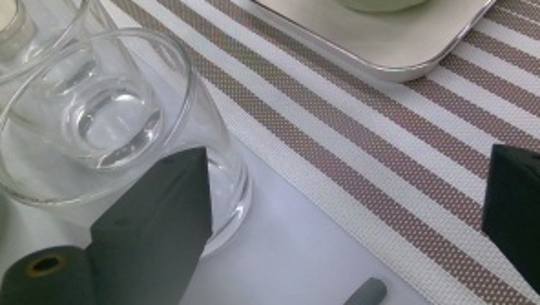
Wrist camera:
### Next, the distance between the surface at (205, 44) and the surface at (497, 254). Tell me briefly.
Just about 21.1 centimetres.

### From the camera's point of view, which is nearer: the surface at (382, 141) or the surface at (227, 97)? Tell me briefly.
The surface at (382, 141), it seems.

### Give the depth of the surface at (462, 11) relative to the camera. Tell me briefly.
Close to 22.2 centimetres.

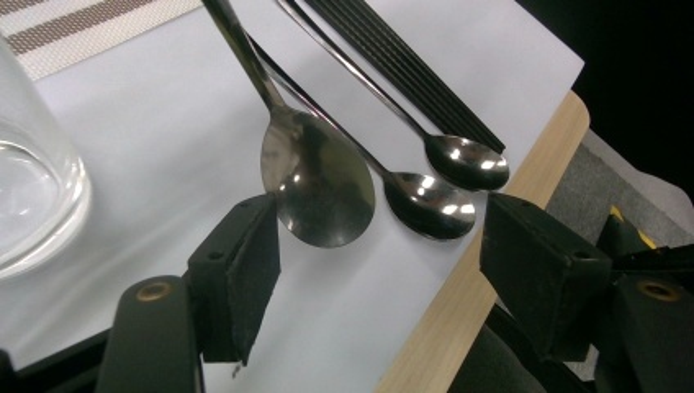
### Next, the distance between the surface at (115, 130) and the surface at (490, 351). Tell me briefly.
Just about 31.7 centimetres.

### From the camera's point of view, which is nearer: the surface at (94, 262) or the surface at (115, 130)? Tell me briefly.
The surface at (94, 262), it seems.

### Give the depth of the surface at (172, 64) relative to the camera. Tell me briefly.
Close to 18.4 centimetres.

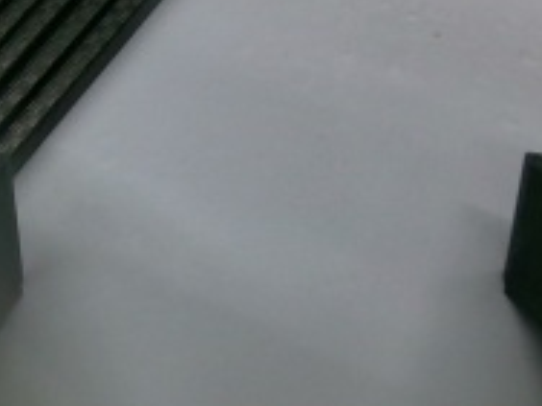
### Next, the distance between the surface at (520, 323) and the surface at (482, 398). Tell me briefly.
Just about 1.4 centimetres.

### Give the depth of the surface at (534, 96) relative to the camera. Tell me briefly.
Close to 12.3 centimetres.

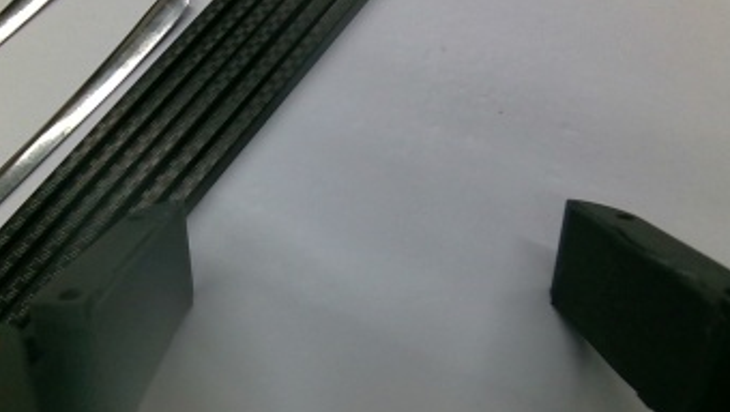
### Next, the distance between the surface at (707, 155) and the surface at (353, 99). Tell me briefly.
Just about 9.2 centimetres.

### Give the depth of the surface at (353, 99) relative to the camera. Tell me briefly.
Close to 12.7 centimetres.

